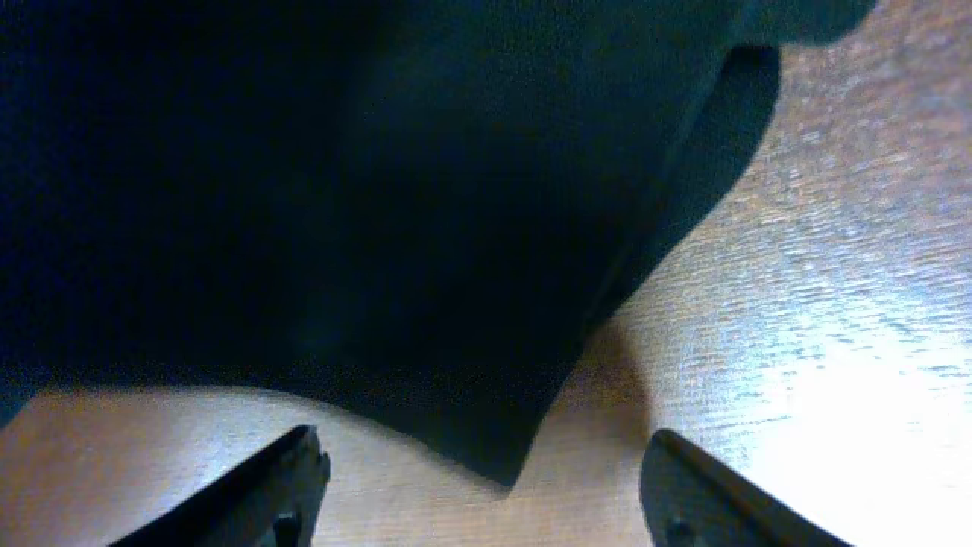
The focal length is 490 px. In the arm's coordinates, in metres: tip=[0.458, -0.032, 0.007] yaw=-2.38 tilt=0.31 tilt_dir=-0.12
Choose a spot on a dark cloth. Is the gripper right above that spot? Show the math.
Dark cloth: pixel (345, 196)
Spot straight below the gripper: (493, 420)
Gap right in the picture ≈ -0.030 m
Gap up in the picture ≈ 0.048 m
Picture right, in the arm's axes = (cos(yaw), sin(yaw)) = (cos(-2.38), sin(-2.38)) = (-0.724, -0.690)
Picture up, in the arm's axes = (-sin(yaw), cos(yaw)) = (0.690, -0.724)
Move = gap right * picture right + gap up * picture up = -0.030 * (-0.724, -0.690) + 0.048 * (0.690, -0.724) = (0.055, -0.014) m
Goal = tip + move = (0.458, -0.032) + (0.055, -0.014) = (0.513, -0.046) m
Distance to move = sqrt(0.055^2 + (-0.014)^2) = 0.057 m
Lined up (within 0.02 m)? 0.057 >= 0.02, so no
